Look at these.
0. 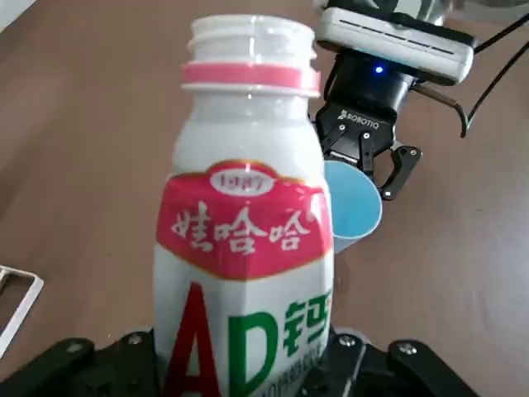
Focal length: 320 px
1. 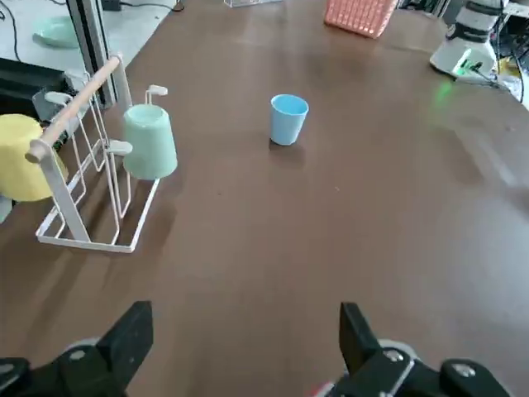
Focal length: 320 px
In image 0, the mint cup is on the right.
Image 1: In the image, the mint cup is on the left.
